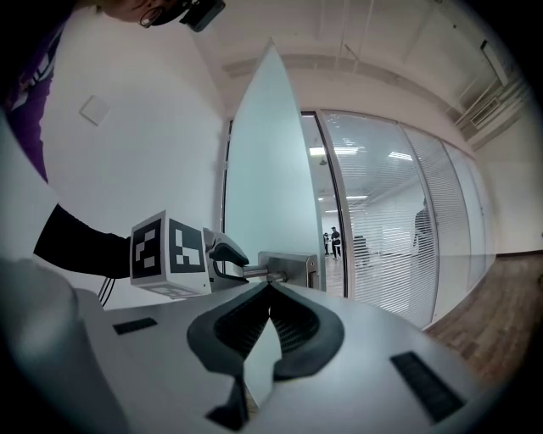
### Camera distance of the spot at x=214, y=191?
approx. 0.947 m

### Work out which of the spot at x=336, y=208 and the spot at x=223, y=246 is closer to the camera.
the spot at x=223, y=246

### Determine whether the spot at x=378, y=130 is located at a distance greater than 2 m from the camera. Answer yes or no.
no

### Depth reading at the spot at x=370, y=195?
approx. 0.870 m

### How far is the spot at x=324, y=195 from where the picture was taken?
approx. 0.915 m

